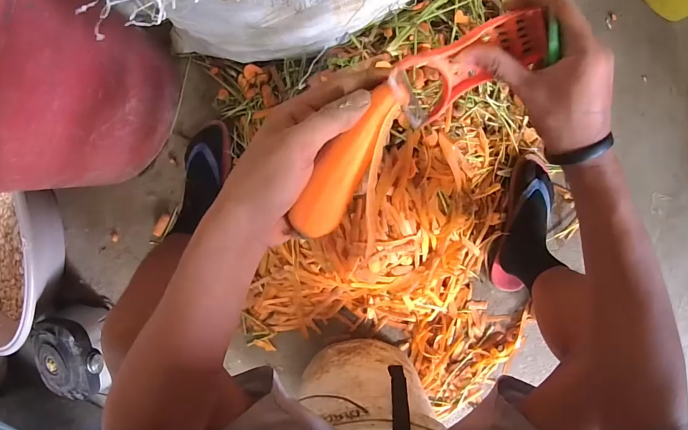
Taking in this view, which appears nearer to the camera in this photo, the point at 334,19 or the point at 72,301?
the point at 334,19

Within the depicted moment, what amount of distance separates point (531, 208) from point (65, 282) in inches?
41.83

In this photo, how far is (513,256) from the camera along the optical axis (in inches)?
27.36

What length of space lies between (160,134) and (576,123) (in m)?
0.752

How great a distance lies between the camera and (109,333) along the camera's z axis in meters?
0.305

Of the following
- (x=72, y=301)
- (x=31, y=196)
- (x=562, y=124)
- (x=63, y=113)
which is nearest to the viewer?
(x=562, y=124)

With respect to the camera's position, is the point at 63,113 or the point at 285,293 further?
the point at 285,293

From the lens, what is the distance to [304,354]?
772 millimetres

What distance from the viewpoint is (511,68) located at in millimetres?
219

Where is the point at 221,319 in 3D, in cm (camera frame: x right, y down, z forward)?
(-8.8, 7.6, 26.1)

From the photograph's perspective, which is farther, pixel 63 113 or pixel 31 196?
pixel 31 196

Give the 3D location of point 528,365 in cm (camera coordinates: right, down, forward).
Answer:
(42.5, 33.5, 75.0)

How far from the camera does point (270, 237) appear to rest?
0.849ft

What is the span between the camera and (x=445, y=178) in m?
0.605

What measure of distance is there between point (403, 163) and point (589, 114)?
350 mm

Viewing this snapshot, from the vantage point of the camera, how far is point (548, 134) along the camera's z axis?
23.0cm

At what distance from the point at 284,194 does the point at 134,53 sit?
54.3 centimetres

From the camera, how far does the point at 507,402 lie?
357 millimetres

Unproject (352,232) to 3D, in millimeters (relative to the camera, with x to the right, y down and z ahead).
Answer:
(12, 26, 567)

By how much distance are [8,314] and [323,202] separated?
1063mm

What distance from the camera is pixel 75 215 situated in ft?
2.541

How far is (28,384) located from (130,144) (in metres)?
0.803

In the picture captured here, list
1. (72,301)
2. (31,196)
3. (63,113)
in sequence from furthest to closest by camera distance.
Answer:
1. (72,301)
2. (31,196)
3. (63,113)
